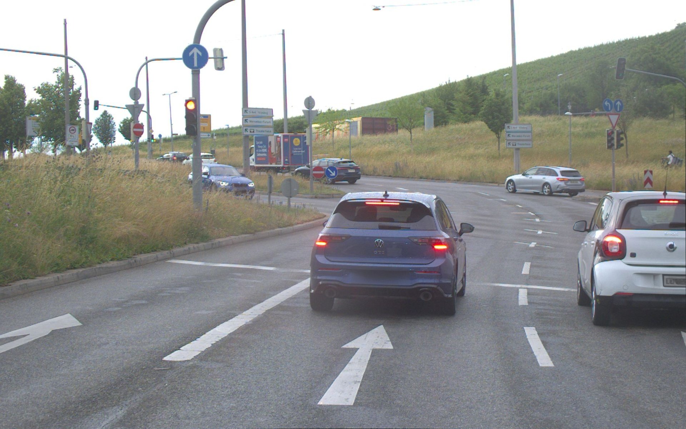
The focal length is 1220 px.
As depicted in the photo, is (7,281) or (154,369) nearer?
(154,369)

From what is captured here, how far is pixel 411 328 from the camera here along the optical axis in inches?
526

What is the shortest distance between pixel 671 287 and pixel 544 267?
10281 mm

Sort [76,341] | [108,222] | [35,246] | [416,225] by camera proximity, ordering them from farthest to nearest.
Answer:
[108,222]
[35,246]
[416,225]
[76,341]

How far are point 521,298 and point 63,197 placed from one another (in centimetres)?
767

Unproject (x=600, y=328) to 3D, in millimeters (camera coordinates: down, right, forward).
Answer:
(1314, 2891, 13646)

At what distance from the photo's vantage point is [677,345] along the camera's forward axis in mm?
12146

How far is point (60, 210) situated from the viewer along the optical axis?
757 inches

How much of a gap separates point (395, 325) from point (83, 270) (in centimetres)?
667

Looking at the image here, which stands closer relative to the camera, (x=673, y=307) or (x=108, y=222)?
(x=673, y=307)

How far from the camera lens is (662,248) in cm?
1332

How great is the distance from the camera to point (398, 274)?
1398 cm

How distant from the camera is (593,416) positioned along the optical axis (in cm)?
828

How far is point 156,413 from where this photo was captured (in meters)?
8.21

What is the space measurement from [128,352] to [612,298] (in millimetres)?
5402

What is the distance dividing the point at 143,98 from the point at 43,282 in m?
37.8

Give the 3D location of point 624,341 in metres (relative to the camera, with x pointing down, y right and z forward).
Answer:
(1.36, 2.95, 12.74)

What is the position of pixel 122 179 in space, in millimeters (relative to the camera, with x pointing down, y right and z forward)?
(-620, -4483, 25168)

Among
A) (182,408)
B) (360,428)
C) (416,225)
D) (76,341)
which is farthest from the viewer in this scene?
(416,225)

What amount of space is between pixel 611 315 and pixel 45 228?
25.7 ft

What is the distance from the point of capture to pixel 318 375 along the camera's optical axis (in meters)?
9.92

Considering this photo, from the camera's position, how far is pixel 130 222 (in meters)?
21.3

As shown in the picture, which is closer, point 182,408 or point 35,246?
point 182,408
